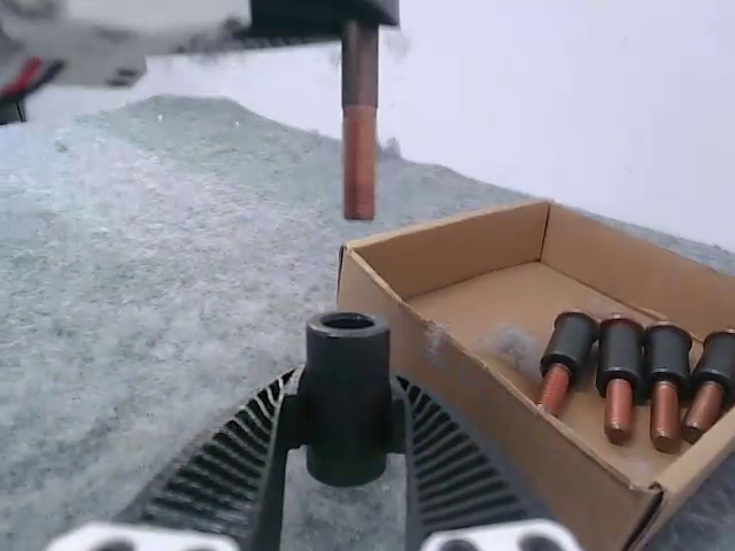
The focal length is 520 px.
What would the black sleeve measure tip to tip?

1.5 inches

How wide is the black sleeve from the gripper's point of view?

0.8 inches

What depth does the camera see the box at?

6.4 inches

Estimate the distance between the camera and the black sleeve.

4.3 inches

